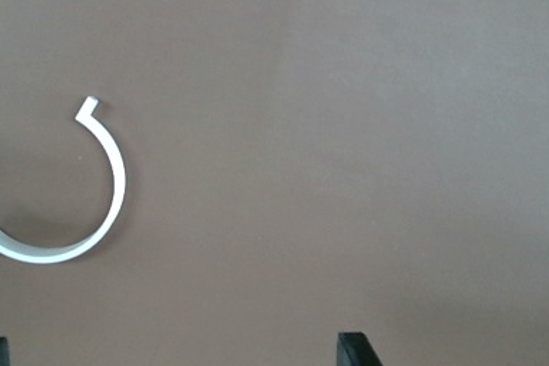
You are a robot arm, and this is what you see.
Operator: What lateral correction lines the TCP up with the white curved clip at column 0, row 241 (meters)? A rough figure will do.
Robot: left: 0.20 meters
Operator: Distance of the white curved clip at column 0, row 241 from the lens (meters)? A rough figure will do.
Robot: 0.56 meters
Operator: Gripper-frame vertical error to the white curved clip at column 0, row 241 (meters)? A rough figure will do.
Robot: down: 0.08 meters
